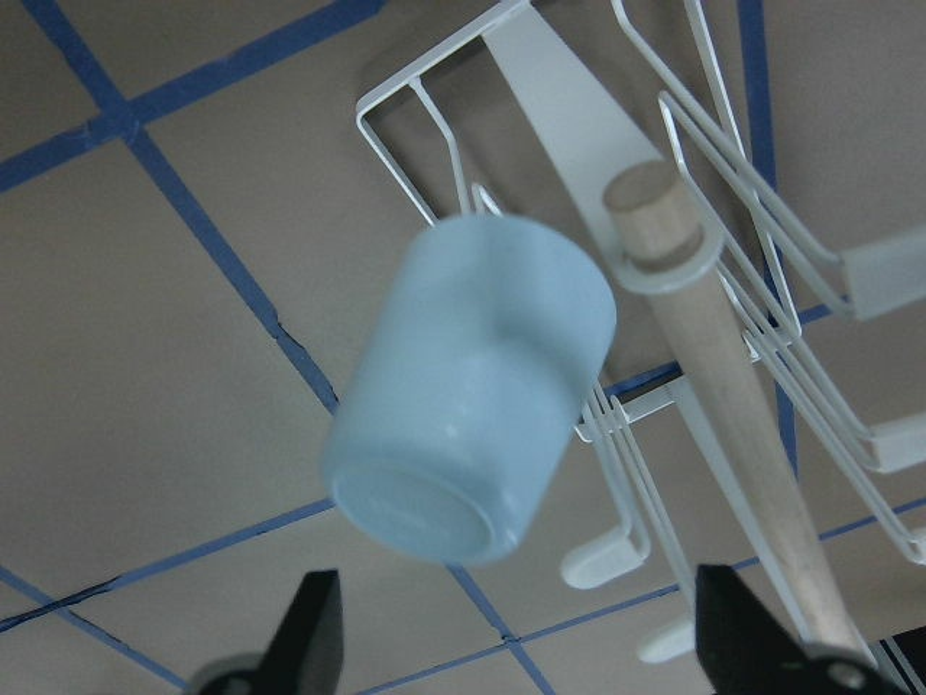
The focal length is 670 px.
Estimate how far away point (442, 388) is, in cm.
13.2
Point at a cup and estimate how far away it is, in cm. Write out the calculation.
Pixel: (478, 372)
Edge pixels: (398, 549), (541, 224)
Size in pixels = √((541 − 398)² + (549 − 224)²) = 355 px
Real size ≈ 7.7 cm
Depth = focal length × real size ÷ size in pixels = 670 × 7.7 ÷ 355 = 14.5 cm
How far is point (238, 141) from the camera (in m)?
0.263
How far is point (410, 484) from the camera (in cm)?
12.8
